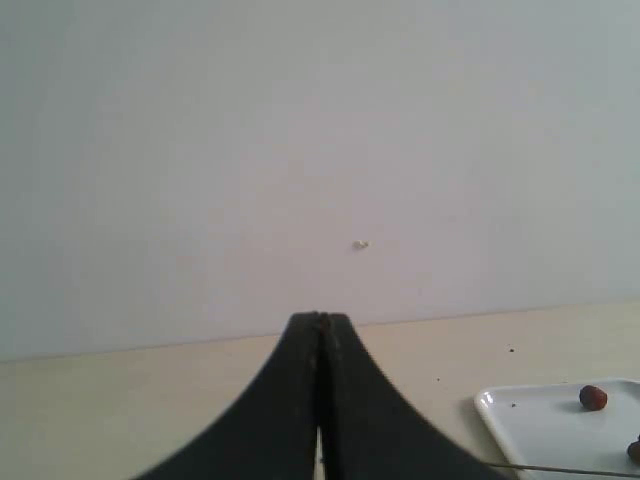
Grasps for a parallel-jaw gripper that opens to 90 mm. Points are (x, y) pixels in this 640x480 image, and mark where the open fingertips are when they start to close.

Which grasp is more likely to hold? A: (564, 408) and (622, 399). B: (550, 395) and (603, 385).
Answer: A

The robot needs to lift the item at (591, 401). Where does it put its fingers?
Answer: [[577, 389], [608, 418]]

